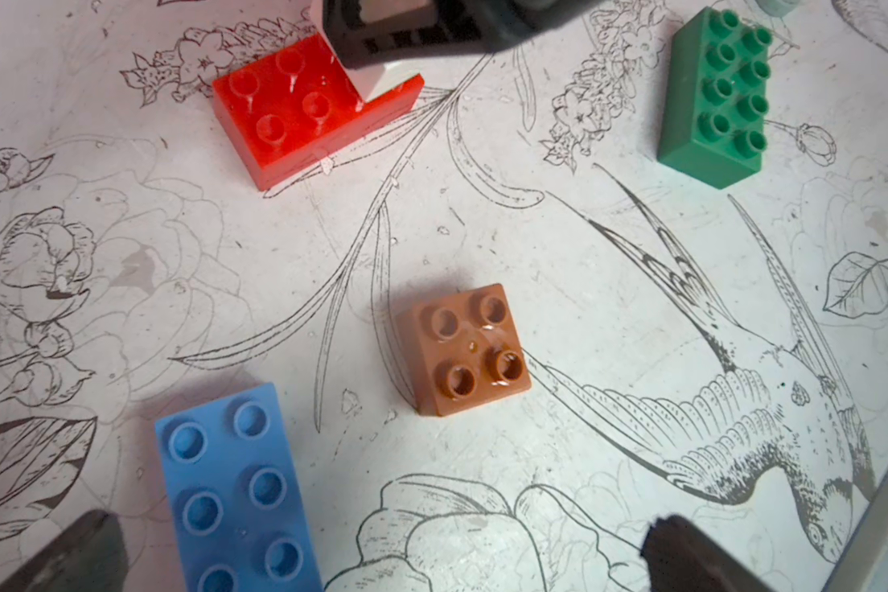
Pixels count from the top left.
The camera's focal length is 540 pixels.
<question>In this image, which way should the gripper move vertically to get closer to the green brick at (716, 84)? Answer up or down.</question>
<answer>up</answer>
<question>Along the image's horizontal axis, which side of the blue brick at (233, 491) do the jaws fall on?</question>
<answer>right</answer>
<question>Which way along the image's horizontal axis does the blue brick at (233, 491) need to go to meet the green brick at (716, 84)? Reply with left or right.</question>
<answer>right</answer>
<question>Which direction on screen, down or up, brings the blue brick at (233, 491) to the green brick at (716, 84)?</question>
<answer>up</answer>
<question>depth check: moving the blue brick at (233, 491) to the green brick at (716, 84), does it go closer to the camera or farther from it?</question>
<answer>farther</answer>
